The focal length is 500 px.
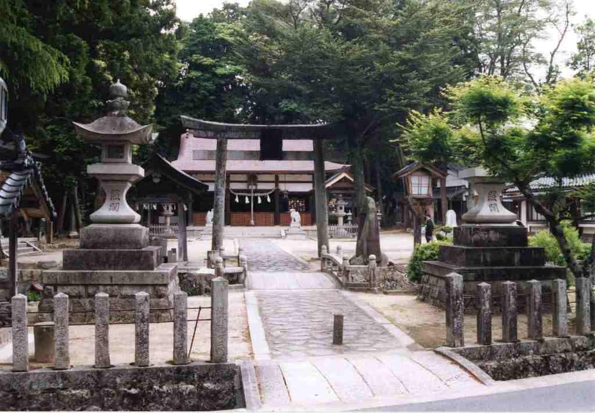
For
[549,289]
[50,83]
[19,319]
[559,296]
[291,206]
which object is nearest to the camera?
[19,319]

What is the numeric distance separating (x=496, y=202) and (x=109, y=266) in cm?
802

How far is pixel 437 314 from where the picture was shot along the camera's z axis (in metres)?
10.0

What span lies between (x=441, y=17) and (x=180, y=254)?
23453 millimetres

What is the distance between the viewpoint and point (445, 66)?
31.4m

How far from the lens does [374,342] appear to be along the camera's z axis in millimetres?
7871

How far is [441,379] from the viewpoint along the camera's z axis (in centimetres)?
622

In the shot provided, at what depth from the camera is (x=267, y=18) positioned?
32875mm

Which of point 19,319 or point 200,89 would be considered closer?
point 19,319

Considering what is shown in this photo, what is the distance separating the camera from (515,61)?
38.4 metres

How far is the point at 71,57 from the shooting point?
16250 millimetres

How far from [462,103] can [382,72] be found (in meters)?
20.7

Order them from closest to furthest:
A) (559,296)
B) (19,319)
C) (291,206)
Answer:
(19,319) < (559,296) < (291,206)

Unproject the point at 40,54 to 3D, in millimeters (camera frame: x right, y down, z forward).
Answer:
(-6710, -3980, 12984)

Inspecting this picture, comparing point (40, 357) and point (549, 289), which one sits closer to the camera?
point (40, 357)

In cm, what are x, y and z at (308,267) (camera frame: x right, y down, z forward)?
(37, 212, 1719)

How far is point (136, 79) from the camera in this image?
66.8ft

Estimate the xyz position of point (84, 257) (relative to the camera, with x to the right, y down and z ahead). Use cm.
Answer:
(-399, 95, 931)

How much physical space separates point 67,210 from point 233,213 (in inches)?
495

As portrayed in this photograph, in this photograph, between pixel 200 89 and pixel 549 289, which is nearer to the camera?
pixel 549 289

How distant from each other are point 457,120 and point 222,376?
7.80 metres

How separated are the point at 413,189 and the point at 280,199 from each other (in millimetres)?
22050

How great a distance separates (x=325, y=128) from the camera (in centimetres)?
1834
